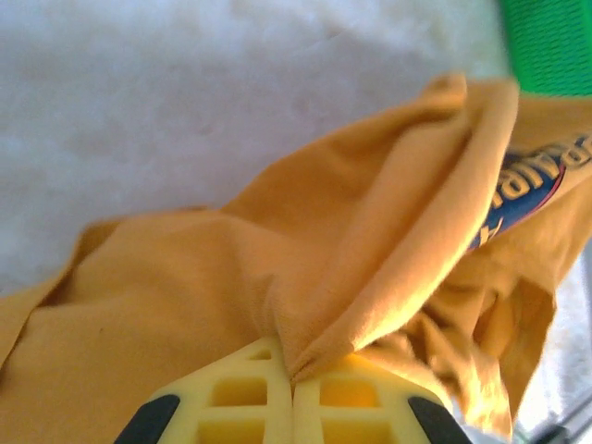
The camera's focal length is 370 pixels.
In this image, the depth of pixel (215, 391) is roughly 2.7 inches.
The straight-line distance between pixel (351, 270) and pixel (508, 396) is 8.9 inches.
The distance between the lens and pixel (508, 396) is 9.6 inches.
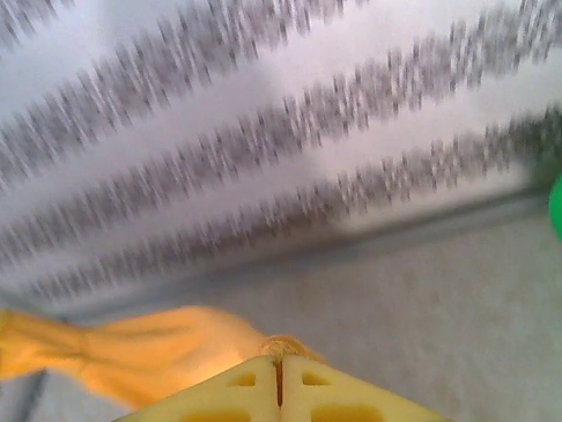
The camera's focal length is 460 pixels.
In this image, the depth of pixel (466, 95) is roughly 18.3 inches.
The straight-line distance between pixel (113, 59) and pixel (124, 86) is 1.3 inches.
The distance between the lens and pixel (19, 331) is 17.7 inches.
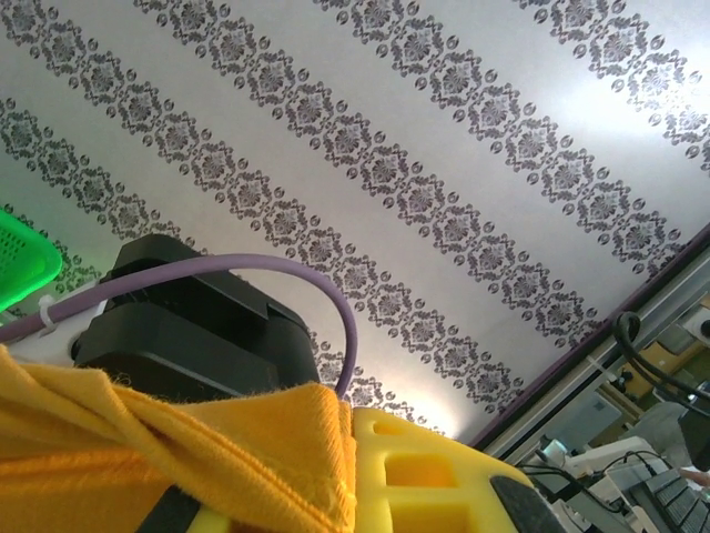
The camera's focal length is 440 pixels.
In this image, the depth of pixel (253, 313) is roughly 9.1 inches.
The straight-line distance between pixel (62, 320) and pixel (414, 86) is 17.9 inches.
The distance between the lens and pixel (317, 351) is 24.7 inches.
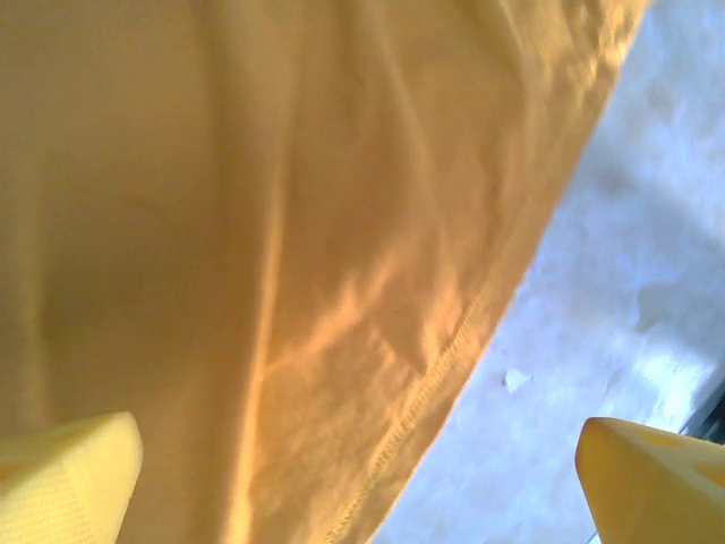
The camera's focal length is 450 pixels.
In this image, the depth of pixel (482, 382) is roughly 8.8 inches.
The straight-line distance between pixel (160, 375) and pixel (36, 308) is 1.9 inches.
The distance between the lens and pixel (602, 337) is 9.9 inches.
